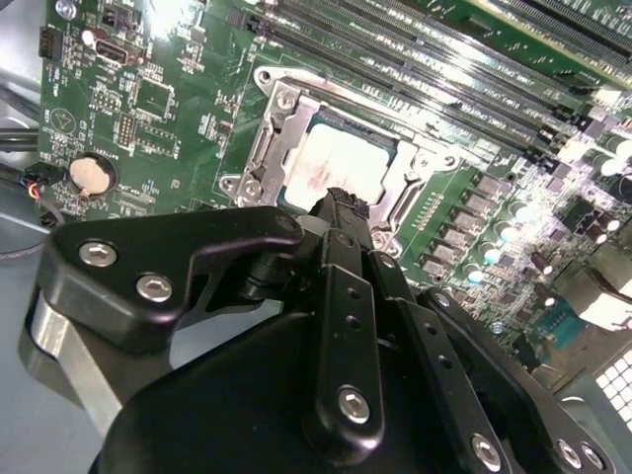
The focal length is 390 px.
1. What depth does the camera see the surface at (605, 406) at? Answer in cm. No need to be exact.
It's about 19cm away.
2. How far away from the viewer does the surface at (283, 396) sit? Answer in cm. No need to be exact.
The surface at (283, 396) sits about 7cm away.
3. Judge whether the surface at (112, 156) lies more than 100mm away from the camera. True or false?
True
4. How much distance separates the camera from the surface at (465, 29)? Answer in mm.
The depth is 158mm.
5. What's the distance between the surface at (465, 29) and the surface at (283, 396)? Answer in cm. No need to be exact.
Around 16cm, point to point.
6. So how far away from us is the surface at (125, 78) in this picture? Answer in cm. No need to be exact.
The depth is 18cm.
